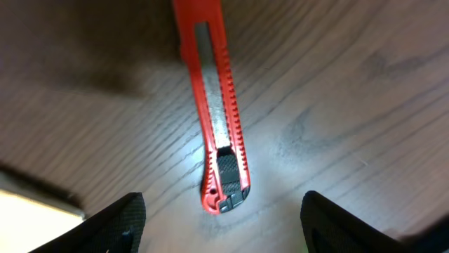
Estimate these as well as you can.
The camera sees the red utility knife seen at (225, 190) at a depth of 15.9 centimeters.
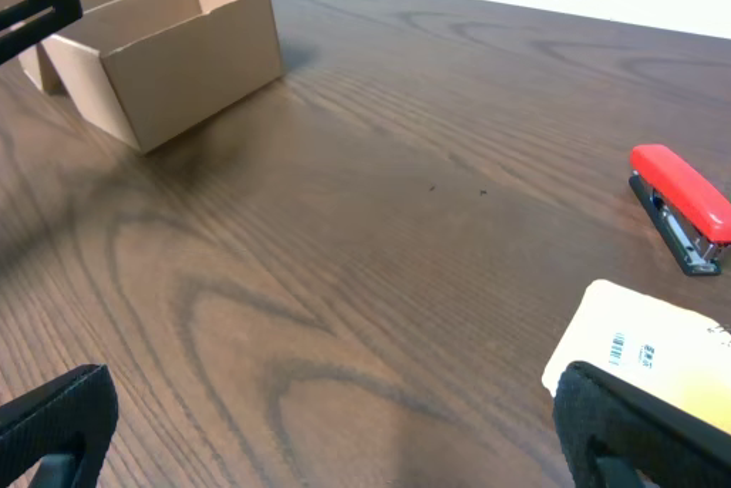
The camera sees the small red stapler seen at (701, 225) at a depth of 25.9 centimeters.
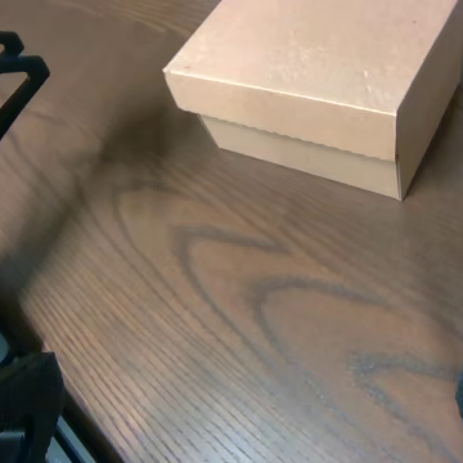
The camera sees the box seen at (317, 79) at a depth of 27.8 centimeters.
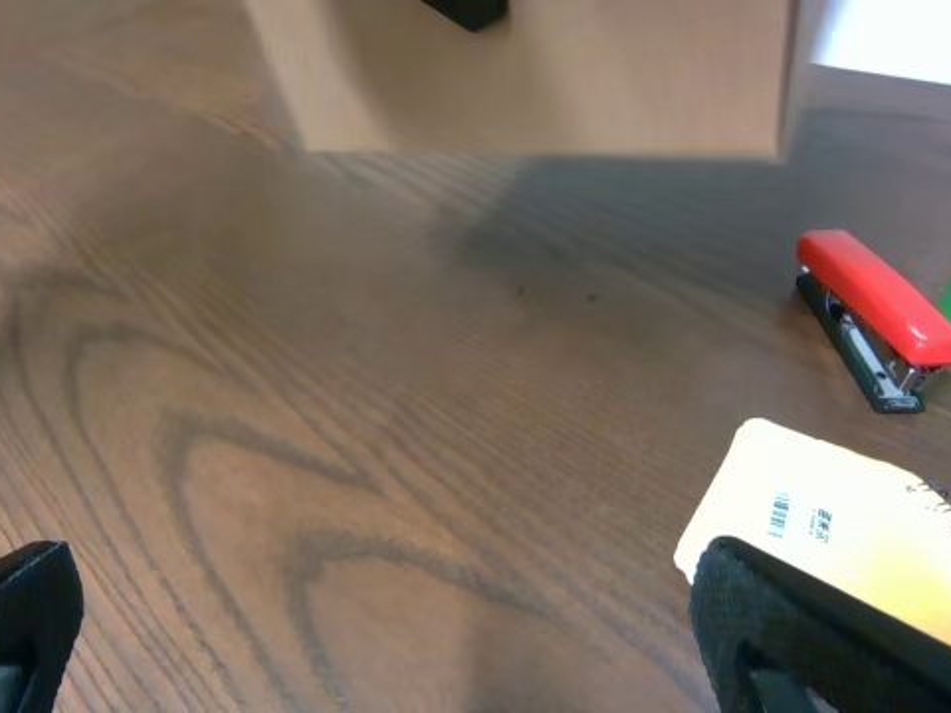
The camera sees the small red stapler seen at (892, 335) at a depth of 26.0 centimeters.
